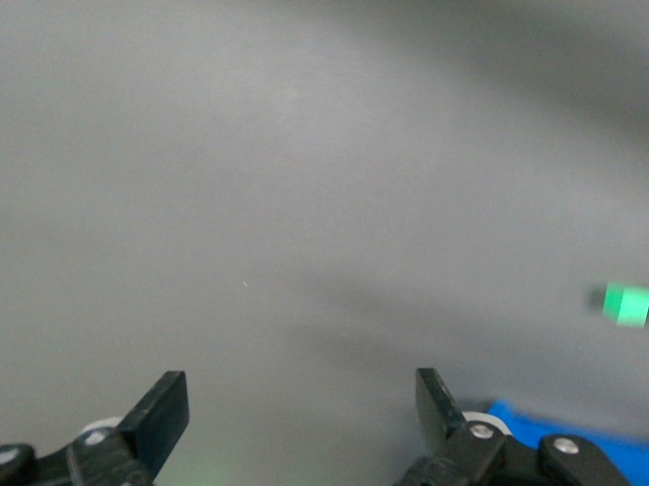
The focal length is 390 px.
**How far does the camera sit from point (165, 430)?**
Depth: 13.1 cm.

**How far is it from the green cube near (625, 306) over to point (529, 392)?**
Around 17.8 cm.

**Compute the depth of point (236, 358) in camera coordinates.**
Around 59.0 cm.

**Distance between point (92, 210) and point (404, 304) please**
That's roughly 46.4 cm.

